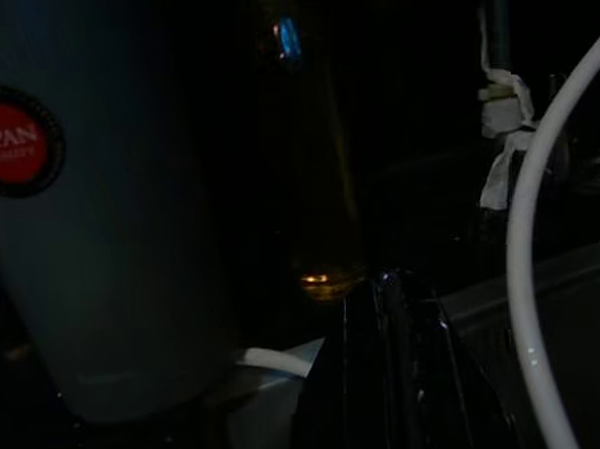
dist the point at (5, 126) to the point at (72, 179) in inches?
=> 1.2 inches
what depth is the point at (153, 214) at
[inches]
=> 9.7 inches
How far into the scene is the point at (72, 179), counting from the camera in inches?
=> 8.8 inches
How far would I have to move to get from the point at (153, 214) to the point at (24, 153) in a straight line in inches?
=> 2.2 inches
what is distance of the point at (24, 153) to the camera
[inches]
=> 8.5 inches
